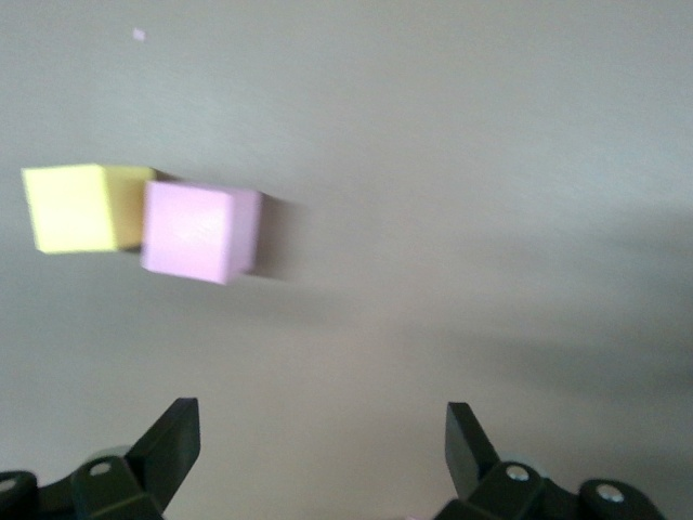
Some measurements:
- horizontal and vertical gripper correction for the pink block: 93 millimetres to the left; 74 millimetres up
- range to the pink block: 290 millimetres
